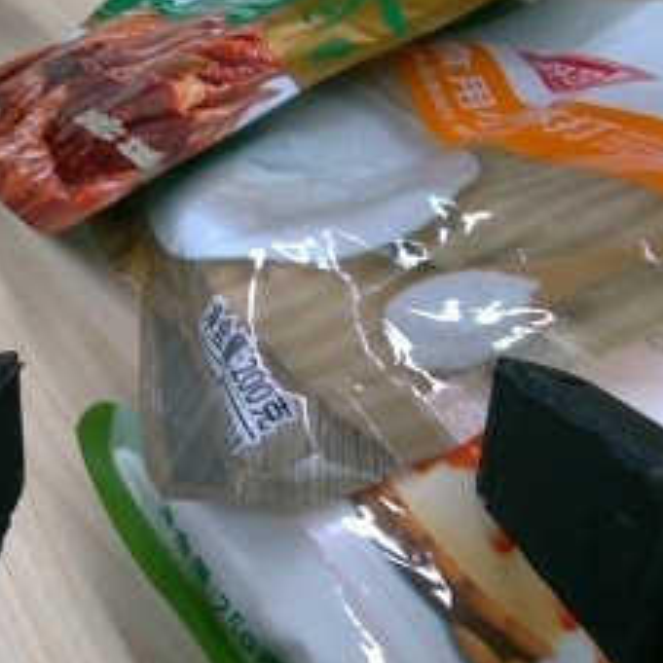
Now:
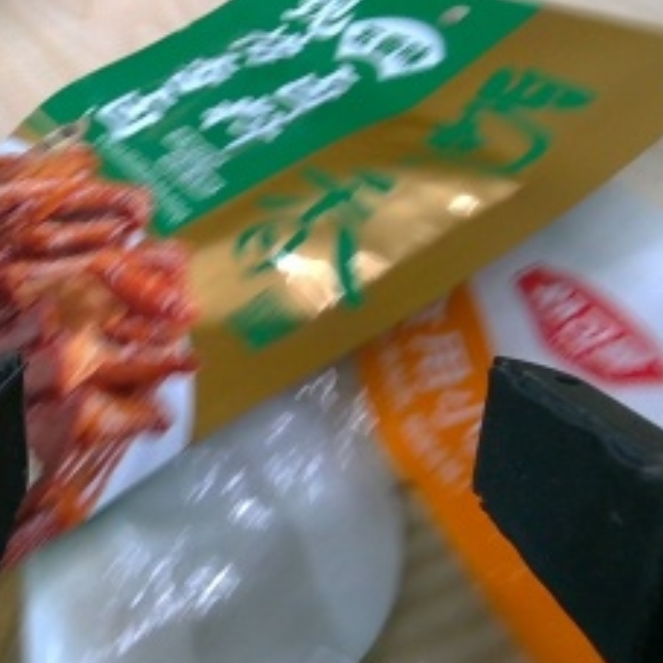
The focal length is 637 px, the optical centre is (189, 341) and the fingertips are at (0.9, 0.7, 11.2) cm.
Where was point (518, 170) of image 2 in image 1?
out of view
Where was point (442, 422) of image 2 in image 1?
[481, 123]
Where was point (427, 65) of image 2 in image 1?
out of view
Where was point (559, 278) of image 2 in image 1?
[553, 56]
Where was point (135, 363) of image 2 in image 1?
[235, 84]
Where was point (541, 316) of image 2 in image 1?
[545, 75]
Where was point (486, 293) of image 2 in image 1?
[499, 58]
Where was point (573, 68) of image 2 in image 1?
out of view
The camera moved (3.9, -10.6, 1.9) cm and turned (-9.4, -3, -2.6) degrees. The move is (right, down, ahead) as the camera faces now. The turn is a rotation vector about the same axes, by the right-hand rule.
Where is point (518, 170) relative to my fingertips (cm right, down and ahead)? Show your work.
In image 1: out of view, so can't triangulate
Depth by eye ≈ 15.3 cm
Right of the camera = (x − centre x) × depth / focal length = (518 − 189) × 15.3 / 637 = 7.9 cm
Down from the camera = (y − centre y) × depth / focal length = (170 − 341) × 15.3 / 637 = -4.1 cm
From the fingertips = (right, down, depth) − fingertips = (7.9, -4.1, 15.3) − (0.9, 0.7, 11.2) = (7.0, -4.8, 4.1) cm
Between the fingers? no
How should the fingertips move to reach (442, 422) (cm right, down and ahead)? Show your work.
In image 1: (481, 123)
Lens distortion: small
With the camera's turn undone = (481, 123) rotated by (9.4, 3, 2.6) degrees = (559, 6)
Shift in y = 6 − 422 = -416 px
Pixels from centre = 6 − 341 = -335 px
Depth = (focal length × move down − pixels from centre × move ahead) / shift = (637 × (-10.6) − (-335) × 1.9) / (-416) = (-6752.2 − (-636.5)) / (-416) = -6115.7 / (-416) = 14.7 cm
Right of the camera = (x − centre x) × depth / focal length = (442 − 189) × 14.7 / 637 = 5.8 cm
Down from the camera = (y − centre y) × depth / focal length = (422 − 341) × 14.7 / 637 = 1.9 cm
From the fingertips = (right, down, depth) − fingertips = (5.8, 1.9, 14.7) − (0.9, 0.7, 11.2) = (4.9, 1.2, 3.5) cm
Between the fingers? no
